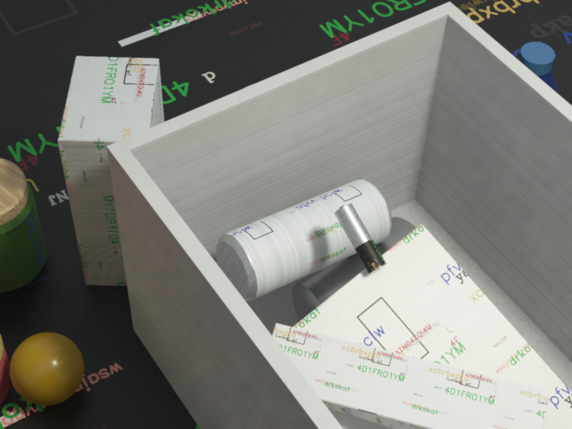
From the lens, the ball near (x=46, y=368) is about 80.3 centimetres away.
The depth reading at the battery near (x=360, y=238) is 74.4 centimetres.
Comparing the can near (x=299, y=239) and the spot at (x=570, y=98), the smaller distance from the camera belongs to the can near (x=299, y=239).
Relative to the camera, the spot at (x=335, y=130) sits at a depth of 84.3 centimetres.
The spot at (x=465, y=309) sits 75.0 centimetres from the camera.
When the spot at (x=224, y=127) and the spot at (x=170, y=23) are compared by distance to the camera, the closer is the spot at (x=224, y=127).
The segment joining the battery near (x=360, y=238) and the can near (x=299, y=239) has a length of 5.7 centimetres.
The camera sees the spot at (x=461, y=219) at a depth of 93.3 centimetres.
